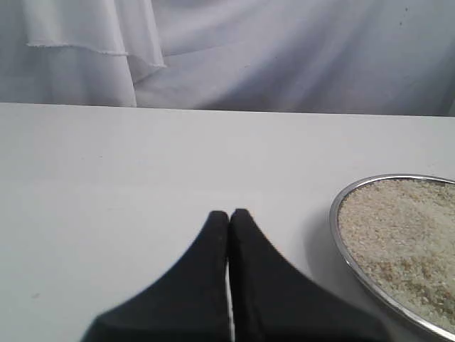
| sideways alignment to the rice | Right 182 mm |
